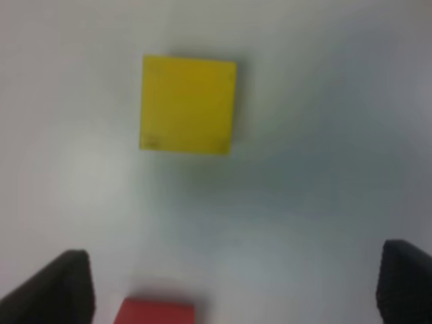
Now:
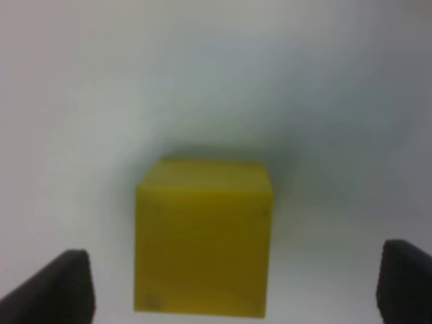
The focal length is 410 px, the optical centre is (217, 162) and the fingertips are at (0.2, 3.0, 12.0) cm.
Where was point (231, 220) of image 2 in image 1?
[207, 82]
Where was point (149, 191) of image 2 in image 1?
[153, 57]
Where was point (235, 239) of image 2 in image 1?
[210, 95]
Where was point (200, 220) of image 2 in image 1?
[187, 80]
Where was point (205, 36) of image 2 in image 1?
out of view
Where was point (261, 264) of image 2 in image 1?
[226, 113]
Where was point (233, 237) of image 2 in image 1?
[208, 94]
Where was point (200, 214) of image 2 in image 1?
[187, 76]
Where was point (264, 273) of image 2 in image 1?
[228, 120]
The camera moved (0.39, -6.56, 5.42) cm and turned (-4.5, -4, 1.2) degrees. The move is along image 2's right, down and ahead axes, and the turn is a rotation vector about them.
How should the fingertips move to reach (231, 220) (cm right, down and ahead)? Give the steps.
In image 1: (207, 82)
Lens distortion: small
Without the rotation = (207, 82) rotated by (4.5, 4, -1.2) degrees = (234, 48)
Parallax in y = 48 - 220 = -172 px
Pixels from centre = 48 - 162 = -114 px
Depth = (focal length · move down - pixels from centre · move ahead) / parallax = (410 · (-6.56) - (-114) · 5.42) / (-172) = (-2689.6 - (-617.88)) / (-172) = -2071.72 / (-172) = 12.0 cm
Right of the camera = (x - centre x) · depth / focal length = (231 - 217) · 12.0 / 410 = 0.4 cm
Down from the camera = (y - centre y) · depth / focal length = (220 - 162) · 12.0 / 410 = 1.7 cm
Offset = (right, down, depth) - fingertips = (0.4, 1.7, 12.0) - (0.2, 3.0, 12.0) = (0.2, -1.3, 0.0) cm
Would closing now pinch that exact spot? maybe
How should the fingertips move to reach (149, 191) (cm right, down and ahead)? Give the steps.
In image 1: (153, 57)
Lens distortion: small
Without the rotation = (153, 57) rotated by (4.5, 4, -1.2) degrees = (178, 24)
Parallax in y = 24 - 191 = -167 px
Pixels from centre = 24 - 162 = -138 px
Depth = (focal length · move down - pixels from centre · move ahead) / parallax = (410 · (-6.56) - (-138) · 5.42) / (-167) = (-2689.6 - (-747.96)) / (-167) = -1941.64 / (-167) = 11.6 cm
Right of the camera = (x - centre x) · depth / focal length = (149 - 217) · 11.6 / 410 = -1.9 cm
Down from the camera = (y - centre y) · depth / focal length = (191 - 162) · 11.6 / 410 = 0.8 cm
Offset = (right, down, depth) - fingertips = (-1.9, 0.8, 11.6) - (0.2, 3.0, 12.0) = (-2.1, -2.2, -0.4) cm
Would closing now pinch that exact spot? no
